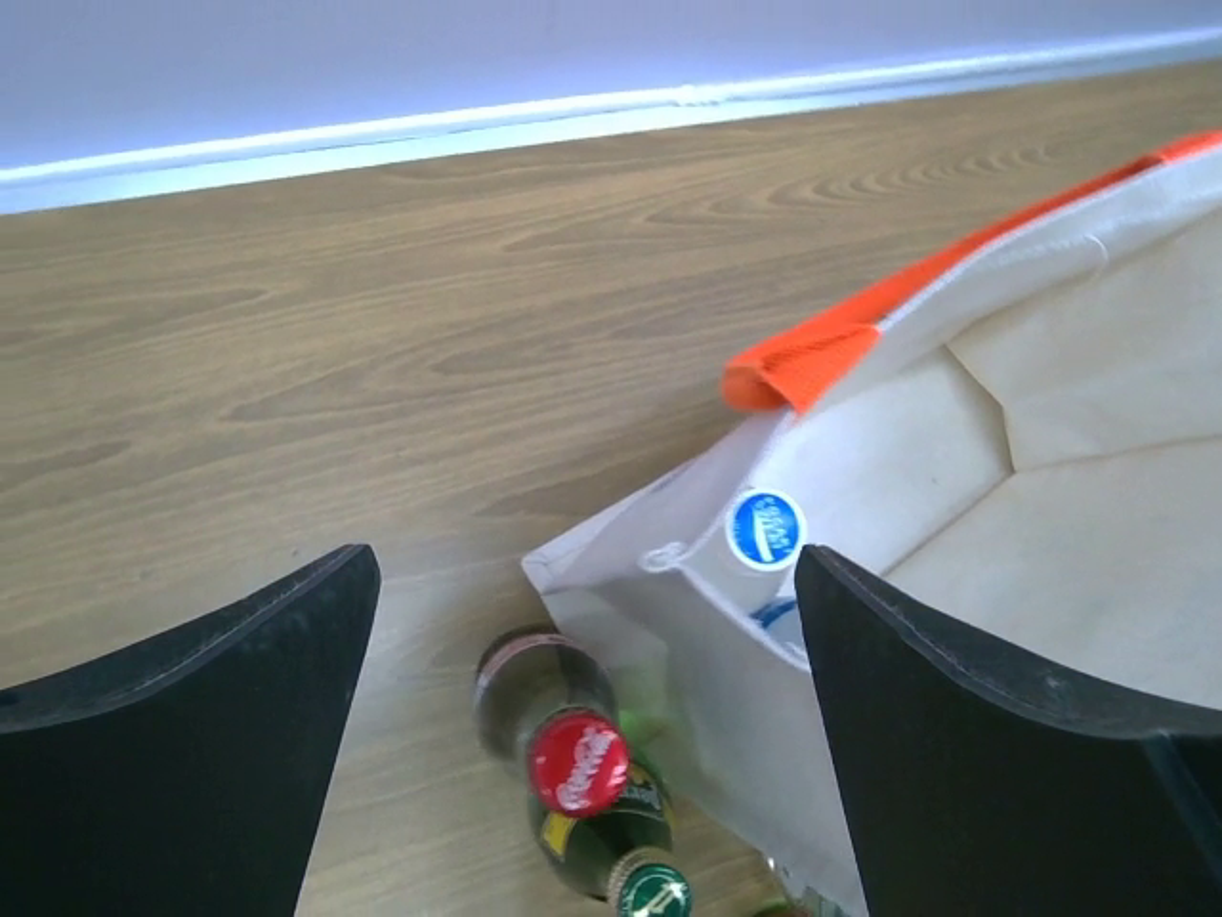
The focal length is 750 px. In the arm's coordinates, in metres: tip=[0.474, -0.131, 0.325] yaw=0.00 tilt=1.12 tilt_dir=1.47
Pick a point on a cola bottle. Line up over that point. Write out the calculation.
Cola bottle: pixel (537, 692)
Going straight down, the gripper lands at: (505, 620)
Gap right in the picture ≈ 0.002 m
Gap up in the picture ≈ -0.031 m
Picture right, in the arm's axes = (cos(yaw), sin(yaw)) = (cos(0.00), sin(0.00)) = (1.000, 0.000)
Picture up, in the arm's axes = (-sin(yaw), cos(yaw)) = (0.000, 1.000)
Move = gap right * picture right + gap up * picture up = 0.002 * (1.000, 0.000) + (-0.031) * (0.000, 1.000) = (0.002, -0.031) m
New position = tip + move = (0.474, -0.131) + (0.002, -0.031) = (0.476, -0.162) m
Length of the move = sqrt(0.002^2 + (-0.031)^2) = 0.031 m
Lined up before moving (within 0.02 m)? 0.031 >= 0.02, so no
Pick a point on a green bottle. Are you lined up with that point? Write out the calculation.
Green bottle: pixel (608, 854)
Going straight down, the gripper lands at: (505, 620)
Gap right in the picture ≈ 0.033 m
Gap up in the picture ≈ -0.092 m
Picture right, in the arm's axes = (cos(yaw), sin(yaw)) = (cos(0.00), sin(0.00)) = (1.000, 0.000)
Picture up, in the arm's axes = (-sin(yaw), cos(yaw)) = (0.000, 1.000)
Move = gap right * picture right + gap up * picture up = 0.033 * (1.000, 0.000) + (-0.092) * (0.000, 1.000) = (0.033, -0.092) m
New position = tip + move = (0.474, -0.131) + (0.033, -0.092) = (0.507, -0.223) m
Length of the move = sqrt(0.033^2 + (-0.092)^2) = 0.098 m
Lined up (within 0.02 m)? 0.098 >= 0.02, so no
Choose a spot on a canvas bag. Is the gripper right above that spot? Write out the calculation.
Canvas bag: pixel (990, 428)
Going straight down, the gripper lands at: (505, 620)
Gap right in the picture ≈ 0.322 m
Gap up in the picture ≈ 0.128 m
Picture right, in the arm's axes = (cos(yaw), sin(yaw)) = (cos(0.00), sin(0.00)) = (1.000, 0.000)
Picture up, in the arm's axes = (-sin(yaw), cos(yaw)) = (0.000, 1.000)
Move = gap right * picture right + gap up * picture up = 0.322 * (1.000, 0.000) + 0.128 * (0.000, 1.000) = (0.322, 0.128) m
New position = tip + move = (0.474, -0.131) + (0.322, 0.128) = (0.796, -0.003) m
Length of the move = sqrt(0.322^2 + 0.128^2) = 0.347 m
Lined up (within 0.02 m)? 0.347 >= 0.02, so no
